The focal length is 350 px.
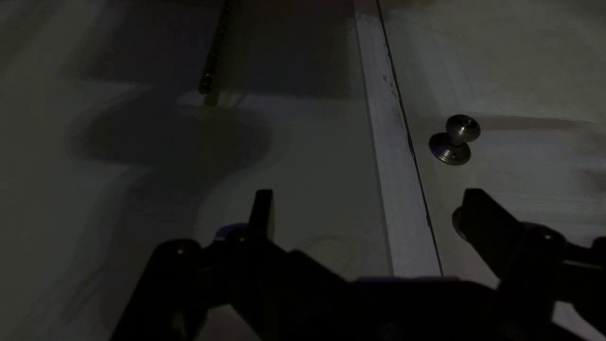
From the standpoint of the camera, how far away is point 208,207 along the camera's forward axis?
45.6cm

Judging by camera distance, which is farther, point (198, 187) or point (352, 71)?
point (352, 71)

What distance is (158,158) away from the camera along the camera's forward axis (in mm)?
492

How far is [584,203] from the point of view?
493 mm

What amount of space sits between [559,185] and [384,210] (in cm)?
27.2

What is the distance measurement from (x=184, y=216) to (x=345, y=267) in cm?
21.4

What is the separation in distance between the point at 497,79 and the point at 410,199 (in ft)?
1.10

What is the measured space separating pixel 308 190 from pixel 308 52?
30.3 centimetres

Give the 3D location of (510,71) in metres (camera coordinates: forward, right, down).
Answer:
(0.661, 0.391, -0.192)

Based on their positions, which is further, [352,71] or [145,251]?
[352,71]

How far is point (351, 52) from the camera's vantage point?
0.66m

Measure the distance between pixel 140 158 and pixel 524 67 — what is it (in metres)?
0.70

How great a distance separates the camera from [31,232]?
42.0cm

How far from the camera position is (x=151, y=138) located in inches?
20.07

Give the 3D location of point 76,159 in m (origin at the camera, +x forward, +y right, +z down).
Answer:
(0.482, -0.317, -0.017)

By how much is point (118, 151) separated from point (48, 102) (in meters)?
0.16

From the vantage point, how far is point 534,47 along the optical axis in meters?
0.71

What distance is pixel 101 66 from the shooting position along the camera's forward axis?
1.934 feet

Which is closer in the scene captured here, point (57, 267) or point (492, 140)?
point (57, 267)

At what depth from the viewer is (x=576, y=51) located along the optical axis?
71.5 cm

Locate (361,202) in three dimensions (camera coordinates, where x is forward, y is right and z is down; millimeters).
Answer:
(473, 77, 42)
